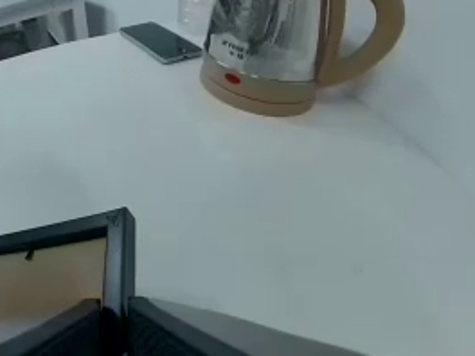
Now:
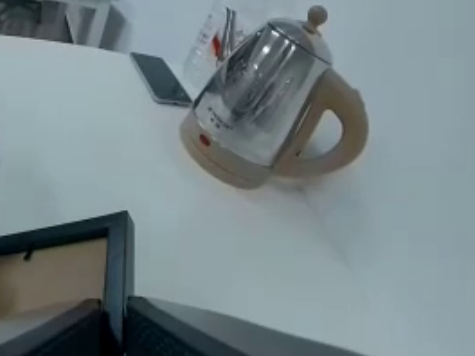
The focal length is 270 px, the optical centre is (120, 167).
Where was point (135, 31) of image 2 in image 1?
[117, 14]
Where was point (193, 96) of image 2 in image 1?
[200, 43]
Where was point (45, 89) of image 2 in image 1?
[46, 93]
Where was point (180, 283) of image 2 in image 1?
[266, 242]
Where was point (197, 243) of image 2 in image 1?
[267, 191]
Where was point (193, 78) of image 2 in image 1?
[192, 27]
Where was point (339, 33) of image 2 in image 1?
out of view
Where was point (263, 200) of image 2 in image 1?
[316, 121]
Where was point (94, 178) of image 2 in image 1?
[127, 161]
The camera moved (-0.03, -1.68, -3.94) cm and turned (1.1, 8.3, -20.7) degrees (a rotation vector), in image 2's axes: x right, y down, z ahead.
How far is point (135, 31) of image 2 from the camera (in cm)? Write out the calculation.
Same point in image 1: (117, 14)
Lens distortion: too large to triangulate
Depth ~ 101.0 cm
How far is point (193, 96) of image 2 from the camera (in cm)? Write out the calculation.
Same point in image 1: (200, 43)
Lens distortion: too large to triangulate
Depth ~ 50.1 cm
